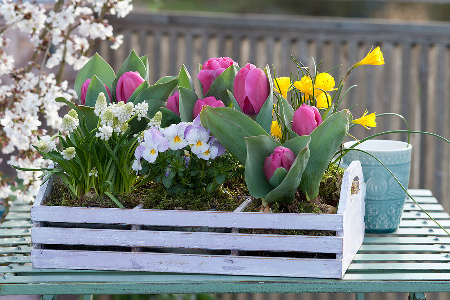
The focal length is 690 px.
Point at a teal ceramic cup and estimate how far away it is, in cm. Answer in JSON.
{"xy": [383, 182], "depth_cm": 95.0}
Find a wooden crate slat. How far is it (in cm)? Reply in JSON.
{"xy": [187, 262], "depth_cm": 83.8}
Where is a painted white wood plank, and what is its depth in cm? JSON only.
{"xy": [187, 241], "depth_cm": 83.5}
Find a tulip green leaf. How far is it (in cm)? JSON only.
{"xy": [323, 150], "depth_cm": 80.5}
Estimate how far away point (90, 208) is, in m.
0.846
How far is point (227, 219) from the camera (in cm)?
82.3
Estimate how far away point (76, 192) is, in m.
0.885
